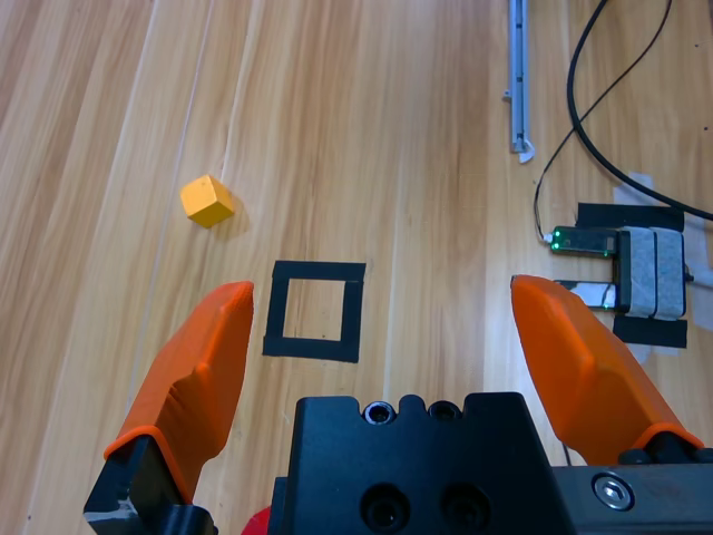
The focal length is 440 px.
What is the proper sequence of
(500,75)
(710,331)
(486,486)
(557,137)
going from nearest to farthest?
(486,486) < (710,331) < (557,137) < (500,75)

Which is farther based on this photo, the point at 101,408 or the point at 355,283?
the point at 101,408

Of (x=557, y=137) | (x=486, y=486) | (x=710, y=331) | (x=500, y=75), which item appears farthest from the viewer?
(x=500, y=75)

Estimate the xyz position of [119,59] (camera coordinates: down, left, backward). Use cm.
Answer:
(-30.6, 34.2, -62.9)

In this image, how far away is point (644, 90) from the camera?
1.406 feet

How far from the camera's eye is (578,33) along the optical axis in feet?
1.52

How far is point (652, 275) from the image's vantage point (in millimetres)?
366

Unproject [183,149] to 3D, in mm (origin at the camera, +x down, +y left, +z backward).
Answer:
(-154, 219, -555)

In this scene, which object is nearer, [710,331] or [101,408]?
[710,331]

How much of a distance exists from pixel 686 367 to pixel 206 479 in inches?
17.78

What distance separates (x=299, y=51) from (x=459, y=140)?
244 millimetres

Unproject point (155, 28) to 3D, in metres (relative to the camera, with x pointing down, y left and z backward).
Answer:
(-0.351, 0.290, -0.628)

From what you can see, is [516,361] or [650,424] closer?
[650,424]

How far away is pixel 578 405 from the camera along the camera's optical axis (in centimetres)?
9.7

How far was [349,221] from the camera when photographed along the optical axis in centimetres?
47.2

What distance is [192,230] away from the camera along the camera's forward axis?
20.43 inches

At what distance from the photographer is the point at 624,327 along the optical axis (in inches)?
14.89

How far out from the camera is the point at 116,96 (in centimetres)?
61.1

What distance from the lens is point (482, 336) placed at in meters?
0.41

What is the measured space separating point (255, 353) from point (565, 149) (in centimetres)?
37.7

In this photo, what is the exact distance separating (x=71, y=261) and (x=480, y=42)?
56.2 cm

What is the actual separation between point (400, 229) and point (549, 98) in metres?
0.21

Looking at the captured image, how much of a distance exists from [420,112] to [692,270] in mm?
302
